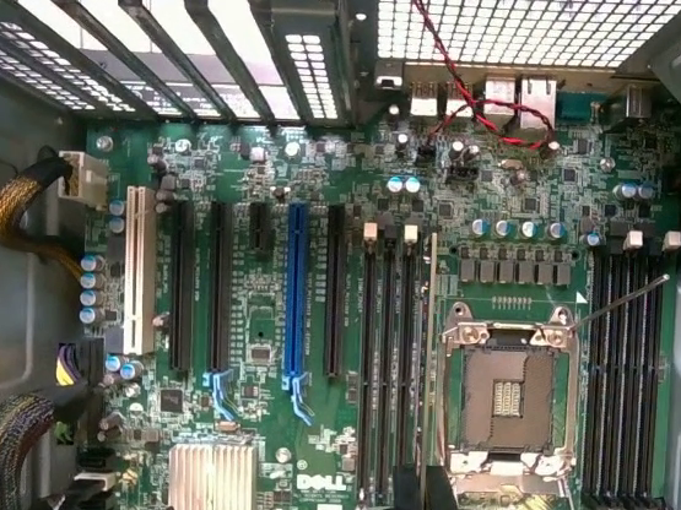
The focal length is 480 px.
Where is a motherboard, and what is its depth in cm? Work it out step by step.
Location: (324, 312)
Opposite edges: (102, 339), (671, 321)
Apparent size = √((671 − 102)² + (339 − 321)²) = 569 px
Actual size ≈ 30.9 cm
Distance from the camera = focal length × actual size / apparent size = 480 × 30.9 / 569 = 26.1 cm
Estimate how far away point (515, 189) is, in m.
0.261
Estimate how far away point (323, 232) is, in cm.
26.1
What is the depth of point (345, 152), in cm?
26.0
